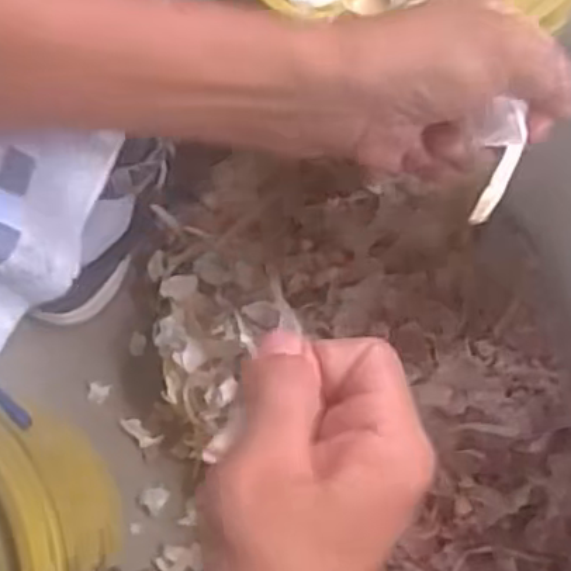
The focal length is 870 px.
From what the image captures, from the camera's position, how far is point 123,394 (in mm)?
807

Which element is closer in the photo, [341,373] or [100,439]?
[341,373]

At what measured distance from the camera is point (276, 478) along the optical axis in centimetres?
28.5

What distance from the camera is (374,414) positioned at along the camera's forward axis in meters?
0.302

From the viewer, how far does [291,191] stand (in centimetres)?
77.3

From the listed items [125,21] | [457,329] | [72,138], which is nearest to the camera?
[125,21]

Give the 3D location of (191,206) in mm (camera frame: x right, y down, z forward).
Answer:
(-86, -74, 812)

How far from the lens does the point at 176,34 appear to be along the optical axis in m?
0.341

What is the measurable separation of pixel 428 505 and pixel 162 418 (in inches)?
10.06

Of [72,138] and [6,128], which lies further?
[72,138]

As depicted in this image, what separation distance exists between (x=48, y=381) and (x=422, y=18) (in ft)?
1.881

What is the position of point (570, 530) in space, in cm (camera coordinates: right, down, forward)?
(22.7, 19.5, 69.4)

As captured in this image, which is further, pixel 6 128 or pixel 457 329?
pixel 457 329

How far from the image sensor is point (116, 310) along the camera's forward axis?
0.823m

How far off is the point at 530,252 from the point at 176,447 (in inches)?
14.18

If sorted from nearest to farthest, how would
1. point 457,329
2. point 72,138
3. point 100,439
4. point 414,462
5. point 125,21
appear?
1. point 414,462
2. point 125,21
3. point 72,138
4. point 457,329
5. point 100,439

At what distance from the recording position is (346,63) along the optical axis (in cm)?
34.9

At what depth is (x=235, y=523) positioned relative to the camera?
0.282 metres

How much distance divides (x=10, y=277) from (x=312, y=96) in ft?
0.525

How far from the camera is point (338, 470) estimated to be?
0.293 meters

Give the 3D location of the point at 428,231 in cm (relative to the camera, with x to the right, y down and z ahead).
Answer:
(11.7, -4.4, 70.5)

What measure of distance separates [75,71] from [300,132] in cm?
9.6

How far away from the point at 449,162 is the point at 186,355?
15.43 inches
